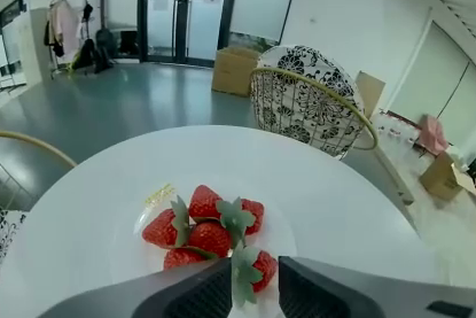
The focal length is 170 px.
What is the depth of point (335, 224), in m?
0.185
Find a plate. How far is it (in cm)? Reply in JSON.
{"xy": [134, 258], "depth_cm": 11.1}
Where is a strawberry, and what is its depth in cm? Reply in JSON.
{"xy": [209, 235], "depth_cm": 11.6}
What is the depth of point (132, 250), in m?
0.115
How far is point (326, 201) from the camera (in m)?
0.208
